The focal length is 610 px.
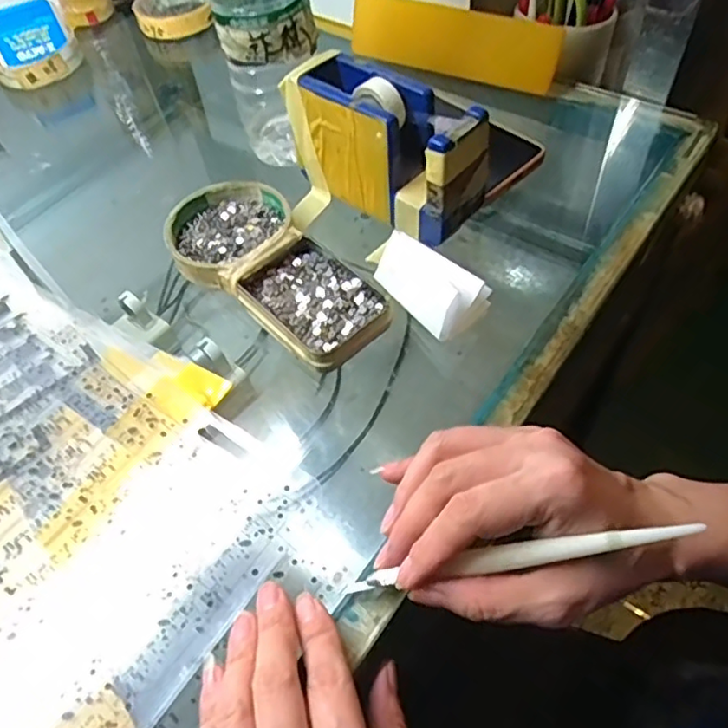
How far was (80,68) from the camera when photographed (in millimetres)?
607

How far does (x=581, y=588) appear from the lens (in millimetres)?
249

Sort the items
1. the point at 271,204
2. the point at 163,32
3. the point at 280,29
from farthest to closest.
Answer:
the point at 163,32, the point at 271,204, the point at 280,29

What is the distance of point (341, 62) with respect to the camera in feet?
1.32

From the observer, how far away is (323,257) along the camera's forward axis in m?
0.40

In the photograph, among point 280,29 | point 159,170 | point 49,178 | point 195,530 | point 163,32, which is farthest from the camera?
point 159,170

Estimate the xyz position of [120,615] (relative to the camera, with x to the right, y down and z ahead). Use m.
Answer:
(-0.108, 0.112, 0.272)

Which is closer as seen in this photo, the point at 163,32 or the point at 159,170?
the point at 163,32

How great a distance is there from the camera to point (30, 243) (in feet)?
2.25

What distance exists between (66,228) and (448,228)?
1.707 feet

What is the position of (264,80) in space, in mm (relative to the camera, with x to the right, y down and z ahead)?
(-69, -197, 424)

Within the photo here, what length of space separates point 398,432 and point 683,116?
0.34 meters

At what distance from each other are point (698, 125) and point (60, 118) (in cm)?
62.1

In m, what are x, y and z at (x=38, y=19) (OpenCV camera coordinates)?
(-0.305, -0.323, 0.574)

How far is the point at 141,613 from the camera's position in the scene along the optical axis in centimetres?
27.2

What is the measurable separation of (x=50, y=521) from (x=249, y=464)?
0.10 meters

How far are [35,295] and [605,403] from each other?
1.09 metres

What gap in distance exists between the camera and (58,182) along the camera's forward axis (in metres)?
0.71

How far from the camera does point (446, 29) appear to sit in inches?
20.49

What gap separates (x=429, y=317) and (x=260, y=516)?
0.15 metres

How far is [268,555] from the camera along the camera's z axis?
289 millimetres

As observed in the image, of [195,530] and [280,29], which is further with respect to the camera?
[280,29]
